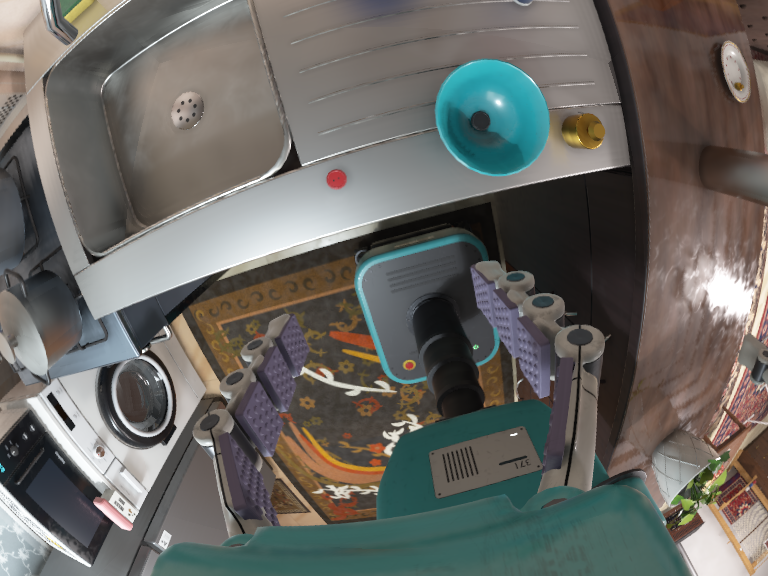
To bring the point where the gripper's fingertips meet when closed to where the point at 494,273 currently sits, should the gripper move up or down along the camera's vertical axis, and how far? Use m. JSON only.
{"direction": "up", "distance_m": 0.021}

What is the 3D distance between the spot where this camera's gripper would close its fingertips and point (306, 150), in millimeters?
279

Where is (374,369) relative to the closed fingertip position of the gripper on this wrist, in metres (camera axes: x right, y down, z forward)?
(-0.046, 0.373, 1.398)

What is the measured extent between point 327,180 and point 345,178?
0.068 ft

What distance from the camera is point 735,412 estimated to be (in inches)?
81.96

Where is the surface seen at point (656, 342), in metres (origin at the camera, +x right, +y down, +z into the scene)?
(0.479, 0.096, 0.440)

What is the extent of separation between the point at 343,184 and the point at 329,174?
0.020m

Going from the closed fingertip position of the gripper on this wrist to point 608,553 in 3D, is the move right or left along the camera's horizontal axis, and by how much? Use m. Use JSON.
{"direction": "right", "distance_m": 0.025}

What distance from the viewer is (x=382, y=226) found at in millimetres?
1291

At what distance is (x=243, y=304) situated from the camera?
4.604 feet

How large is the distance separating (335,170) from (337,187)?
0.020m

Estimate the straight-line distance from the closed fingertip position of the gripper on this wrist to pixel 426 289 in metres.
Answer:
0.995

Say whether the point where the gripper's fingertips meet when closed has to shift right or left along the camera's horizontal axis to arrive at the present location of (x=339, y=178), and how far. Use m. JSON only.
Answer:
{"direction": "left", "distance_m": 0.052}

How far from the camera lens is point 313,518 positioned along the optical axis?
6.988 feet

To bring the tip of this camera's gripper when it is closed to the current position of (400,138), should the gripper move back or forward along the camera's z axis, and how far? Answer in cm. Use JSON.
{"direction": "forward", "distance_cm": 19.9}

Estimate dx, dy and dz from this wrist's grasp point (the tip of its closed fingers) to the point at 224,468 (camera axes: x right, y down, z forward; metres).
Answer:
(-0.044, 0.033, -0.077)

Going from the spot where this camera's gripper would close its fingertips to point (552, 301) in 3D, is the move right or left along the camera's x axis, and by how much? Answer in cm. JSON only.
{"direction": "right", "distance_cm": 5.5}

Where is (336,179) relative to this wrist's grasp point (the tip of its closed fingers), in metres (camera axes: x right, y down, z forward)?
(-0.055, -0.138, 0.211)

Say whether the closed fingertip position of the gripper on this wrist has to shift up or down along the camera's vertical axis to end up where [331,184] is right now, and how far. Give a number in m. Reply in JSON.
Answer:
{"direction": "up", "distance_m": 0.133}

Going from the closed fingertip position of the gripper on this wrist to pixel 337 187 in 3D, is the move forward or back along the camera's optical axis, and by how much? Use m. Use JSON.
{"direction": "forward", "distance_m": 0.214}
